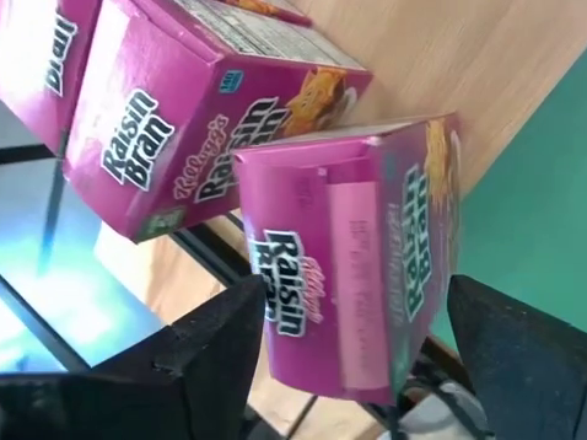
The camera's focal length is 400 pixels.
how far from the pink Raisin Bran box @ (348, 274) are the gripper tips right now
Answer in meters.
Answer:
0.015 m
